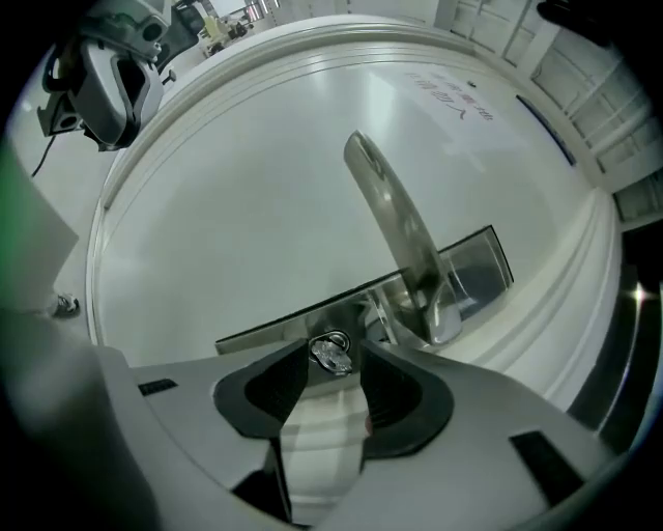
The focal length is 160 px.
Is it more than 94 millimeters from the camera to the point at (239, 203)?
yes
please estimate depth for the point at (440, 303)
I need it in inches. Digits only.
2.7
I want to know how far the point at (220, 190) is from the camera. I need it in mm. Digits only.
177
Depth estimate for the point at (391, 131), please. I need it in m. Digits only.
0.161
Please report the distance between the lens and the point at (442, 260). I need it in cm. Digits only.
12.7
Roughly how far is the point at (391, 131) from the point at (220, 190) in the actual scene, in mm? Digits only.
243
